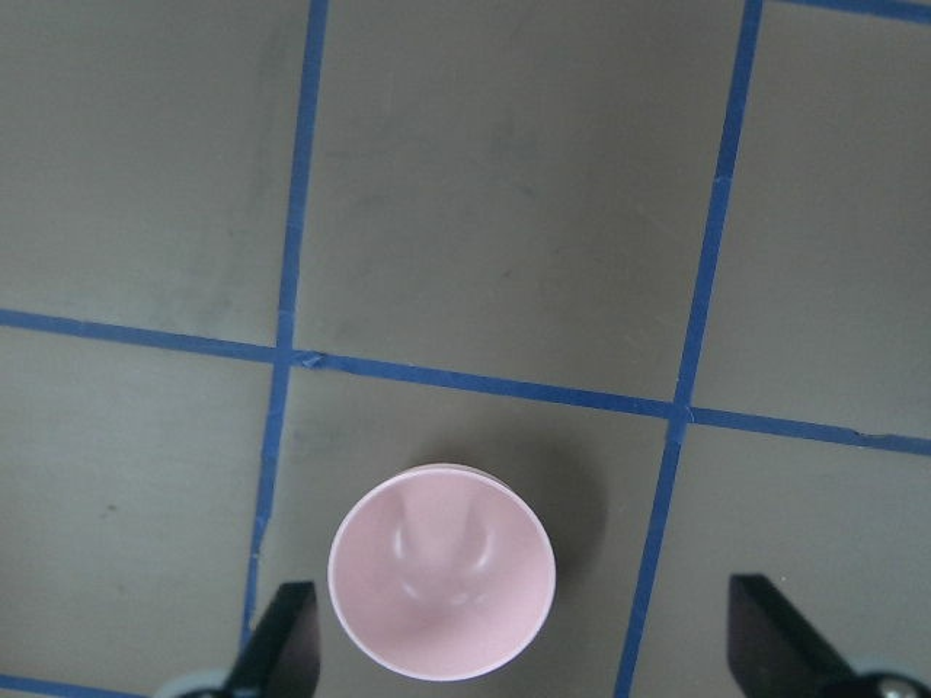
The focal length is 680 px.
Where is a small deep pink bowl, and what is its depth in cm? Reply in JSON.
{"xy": [441, 580], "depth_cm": 41.2}
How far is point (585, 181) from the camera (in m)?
0.379
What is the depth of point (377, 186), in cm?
38.1
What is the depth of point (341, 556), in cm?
36.1
